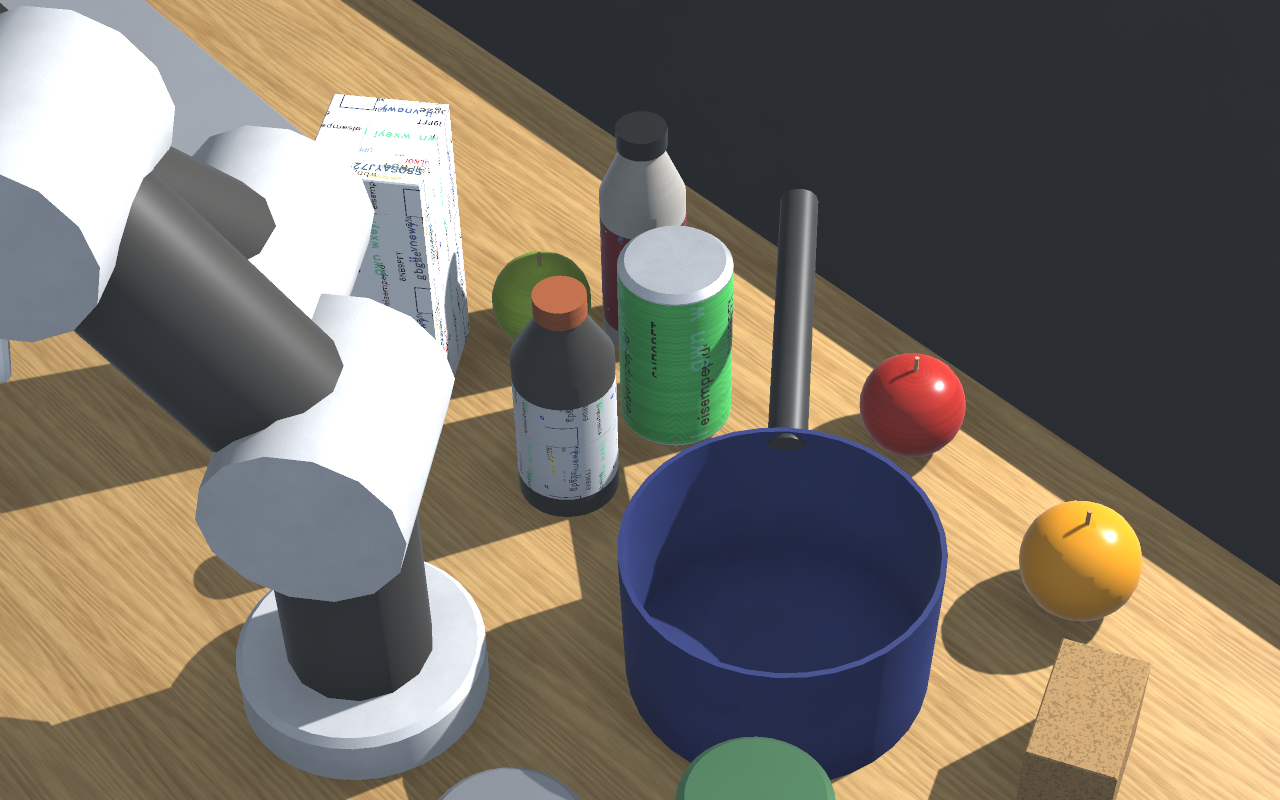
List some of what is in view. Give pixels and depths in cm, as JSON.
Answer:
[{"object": "box", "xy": [1084, 725], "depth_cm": 114.1}, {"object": "pot", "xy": [782, 570], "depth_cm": 129.1}]

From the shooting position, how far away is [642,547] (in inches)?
48.78

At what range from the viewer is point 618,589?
4.228ft

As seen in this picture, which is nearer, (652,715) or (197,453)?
(652,715)

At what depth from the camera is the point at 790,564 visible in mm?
1294

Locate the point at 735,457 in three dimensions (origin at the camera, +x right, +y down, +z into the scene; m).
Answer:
(0.052, 0.031, 1.251)

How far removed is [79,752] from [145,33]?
0.619 metres

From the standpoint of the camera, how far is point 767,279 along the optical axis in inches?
57.74

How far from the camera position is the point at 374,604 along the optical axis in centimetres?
114.4

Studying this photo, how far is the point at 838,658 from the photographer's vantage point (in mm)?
1247

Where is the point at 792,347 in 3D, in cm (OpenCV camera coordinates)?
(8.4, -2.9, 127.3)

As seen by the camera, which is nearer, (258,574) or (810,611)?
(258,574)

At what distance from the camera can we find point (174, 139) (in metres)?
1.556

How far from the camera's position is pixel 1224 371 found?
1539mm

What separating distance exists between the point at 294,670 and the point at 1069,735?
40.0 cm

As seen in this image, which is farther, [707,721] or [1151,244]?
[1151,244]

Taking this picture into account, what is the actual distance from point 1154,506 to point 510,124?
52.6 cm

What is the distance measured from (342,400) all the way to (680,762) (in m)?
0.283
